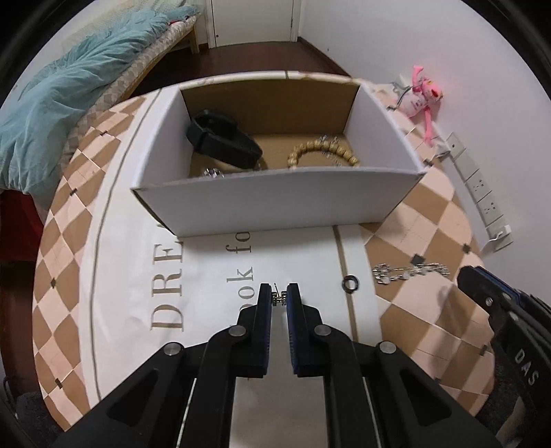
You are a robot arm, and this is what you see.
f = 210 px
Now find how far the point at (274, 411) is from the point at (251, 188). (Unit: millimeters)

The distance is about 148 mm.

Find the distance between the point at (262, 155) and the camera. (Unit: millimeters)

Close to 195 mm.

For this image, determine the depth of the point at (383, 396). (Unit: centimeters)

4.5 cm from the camera.

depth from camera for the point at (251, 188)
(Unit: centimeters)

It's 11.2 cm away.

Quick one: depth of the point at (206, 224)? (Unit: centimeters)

Somewhere near 14.3 cm.

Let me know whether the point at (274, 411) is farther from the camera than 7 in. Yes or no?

No.

